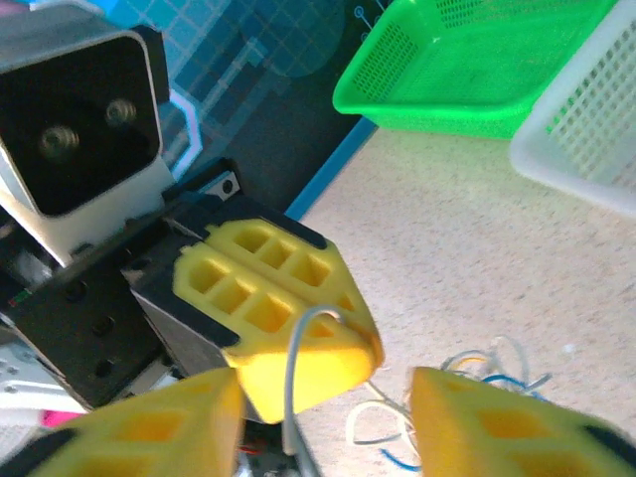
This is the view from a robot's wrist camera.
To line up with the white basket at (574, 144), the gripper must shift right.
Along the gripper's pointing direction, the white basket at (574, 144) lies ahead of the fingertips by 298 mm.
